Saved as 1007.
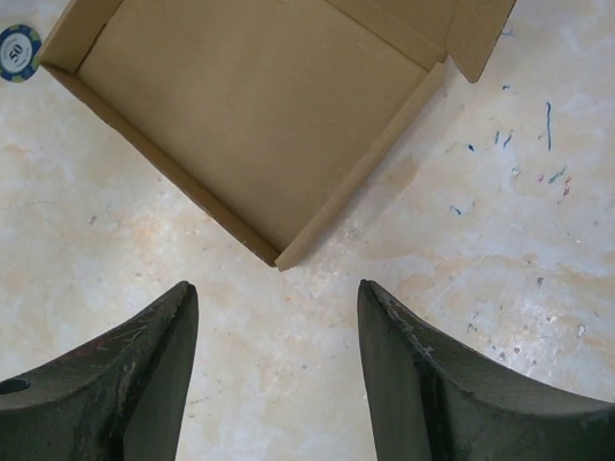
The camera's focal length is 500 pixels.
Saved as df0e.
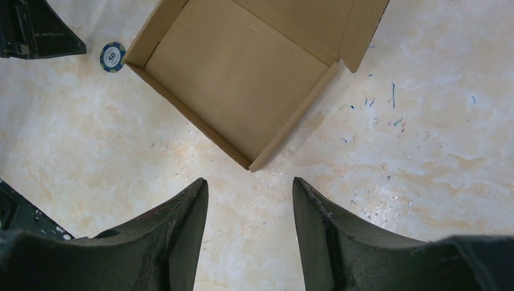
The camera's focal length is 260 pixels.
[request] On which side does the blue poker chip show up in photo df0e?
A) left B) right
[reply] A
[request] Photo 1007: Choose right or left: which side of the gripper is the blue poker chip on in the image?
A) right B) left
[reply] B
